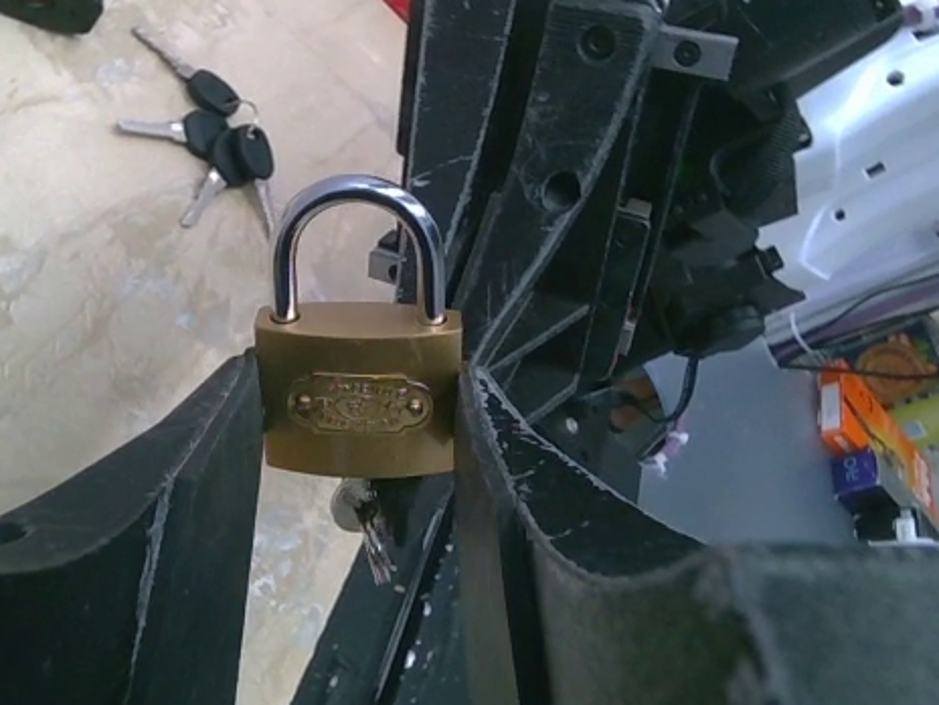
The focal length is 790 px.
1. Can you estimate how long the padlock seen at (357, 375) is? A rough figure will do. Use a full sentence.
Along its longest axis, the padlock seen at (357, 375) measures 5 centimetres.
2. How wide is the padlock seen at (357, 375), so I know how far to open the claw? A rough figure will do. Use a full sentence.
Edge to edge, the padlock seen at (357, 375) spans 4 centimetres.
3. closer one? the key seen at (199, 128) / the padlock seen at (357, 375)
Use a full sentence.
Checking the key seen at (199, 128) against the padlock seen at (357, 375), the one with less depth is the padlock.
